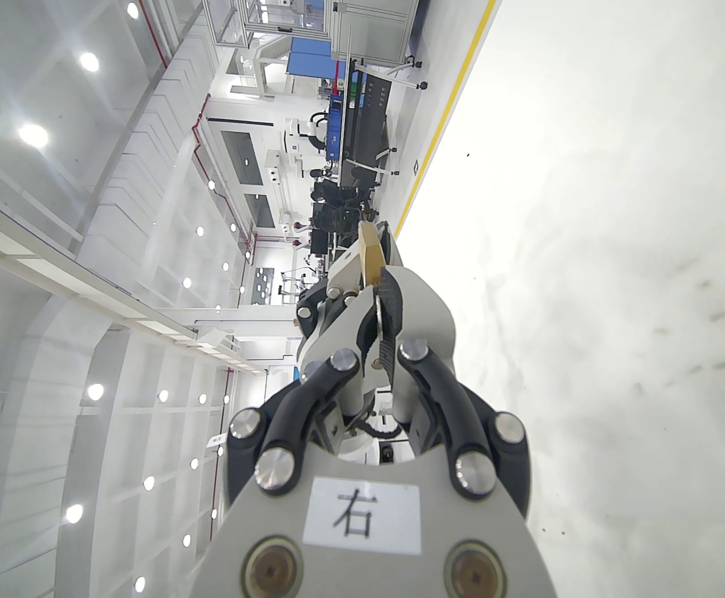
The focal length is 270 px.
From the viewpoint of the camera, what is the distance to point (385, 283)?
0.146 meters

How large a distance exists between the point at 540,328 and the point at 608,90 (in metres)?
0.187

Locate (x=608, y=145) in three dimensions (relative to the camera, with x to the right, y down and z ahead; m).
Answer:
(0.172, -0.097, 0.181)

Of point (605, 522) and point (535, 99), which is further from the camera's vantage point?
point (535, 99)

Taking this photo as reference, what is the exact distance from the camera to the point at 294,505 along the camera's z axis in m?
0.066

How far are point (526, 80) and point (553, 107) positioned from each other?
0.210ft

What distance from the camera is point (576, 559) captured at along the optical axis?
7.10 inches

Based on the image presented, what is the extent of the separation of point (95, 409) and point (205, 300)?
9.511 feet

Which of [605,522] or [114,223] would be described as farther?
[114,223]

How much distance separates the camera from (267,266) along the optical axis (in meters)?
7.373

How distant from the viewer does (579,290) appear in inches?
7.94

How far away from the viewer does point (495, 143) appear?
1.049 feet

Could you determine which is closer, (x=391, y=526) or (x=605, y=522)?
(x=391, y=526)

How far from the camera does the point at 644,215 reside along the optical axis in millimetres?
157

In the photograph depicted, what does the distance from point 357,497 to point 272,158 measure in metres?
6.859

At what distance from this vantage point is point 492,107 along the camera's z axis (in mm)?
333

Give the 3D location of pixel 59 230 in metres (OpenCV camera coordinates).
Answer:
(-3.743, -0.684, 3.157)

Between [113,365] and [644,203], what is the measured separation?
552.1 centimetres

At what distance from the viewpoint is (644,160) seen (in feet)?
0.514

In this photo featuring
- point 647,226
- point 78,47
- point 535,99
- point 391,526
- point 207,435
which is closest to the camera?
point 391,526

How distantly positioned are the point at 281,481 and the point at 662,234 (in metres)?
0.223

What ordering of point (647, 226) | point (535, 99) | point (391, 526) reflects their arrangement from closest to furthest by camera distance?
point (391, 526), point (647, 226), point (535, 99)

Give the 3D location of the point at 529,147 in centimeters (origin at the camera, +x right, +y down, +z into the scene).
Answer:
(16.4, -13.4, 26.0)
